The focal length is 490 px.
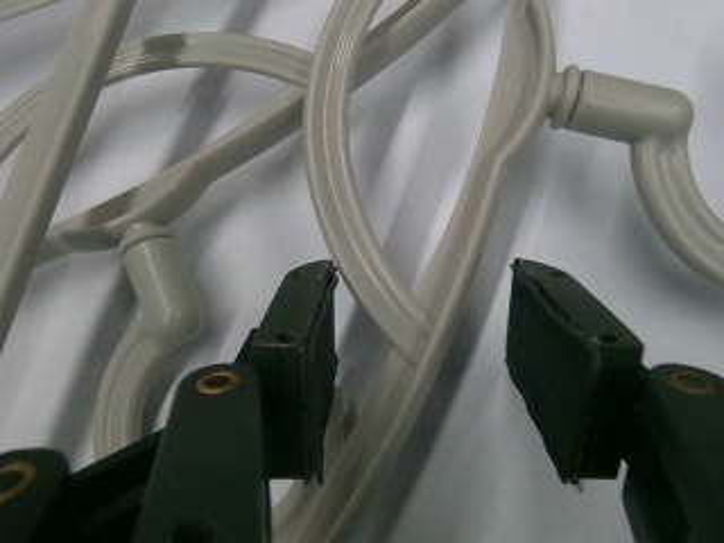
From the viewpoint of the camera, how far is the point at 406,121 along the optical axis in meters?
0.136

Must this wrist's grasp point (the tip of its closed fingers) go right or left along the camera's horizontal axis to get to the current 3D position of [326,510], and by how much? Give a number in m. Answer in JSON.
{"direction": "left", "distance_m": 0.019}

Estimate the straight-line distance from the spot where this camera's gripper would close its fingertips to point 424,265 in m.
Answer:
0.014

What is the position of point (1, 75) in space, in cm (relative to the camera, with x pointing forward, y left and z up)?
(16.0, 11.7, 6.3)

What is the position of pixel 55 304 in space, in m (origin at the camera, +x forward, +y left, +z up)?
(0.134, 0.083, -0.009)

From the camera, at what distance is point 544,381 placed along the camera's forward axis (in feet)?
0.266

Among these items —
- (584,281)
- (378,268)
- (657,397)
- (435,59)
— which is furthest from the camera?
(435,59)

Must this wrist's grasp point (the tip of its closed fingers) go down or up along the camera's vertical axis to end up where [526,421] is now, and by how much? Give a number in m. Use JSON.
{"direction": "down", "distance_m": 0.027}

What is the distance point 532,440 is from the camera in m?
0.109

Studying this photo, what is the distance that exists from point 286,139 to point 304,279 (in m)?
0.064

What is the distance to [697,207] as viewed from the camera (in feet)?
0.338

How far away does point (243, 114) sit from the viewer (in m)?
0.144

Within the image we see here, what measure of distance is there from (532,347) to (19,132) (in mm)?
142

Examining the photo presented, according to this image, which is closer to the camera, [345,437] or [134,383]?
[345,437]

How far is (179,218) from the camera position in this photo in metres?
0.137

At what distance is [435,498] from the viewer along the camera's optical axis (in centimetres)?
10.8

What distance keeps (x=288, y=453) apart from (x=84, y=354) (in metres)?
0.084

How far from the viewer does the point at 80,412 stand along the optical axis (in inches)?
4.91

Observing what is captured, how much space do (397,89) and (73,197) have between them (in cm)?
9.8

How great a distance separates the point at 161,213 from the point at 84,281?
33mm

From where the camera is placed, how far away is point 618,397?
69 mm

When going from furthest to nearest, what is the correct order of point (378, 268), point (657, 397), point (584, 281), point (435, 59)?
point (435, 59) → point (584, 281) → point (378, 268) → point (657, 397)

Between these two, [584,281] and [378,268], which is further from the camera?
[584,281]

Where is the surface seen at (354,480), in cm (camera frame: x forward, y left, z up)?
(10.1, 0.2, -4.3)

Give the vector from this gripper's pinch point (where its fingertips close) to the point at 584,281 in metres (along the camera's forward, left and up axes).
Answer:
(0.004, -0.042, 0.005)

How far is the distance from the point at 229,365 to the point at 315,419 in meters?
0.017
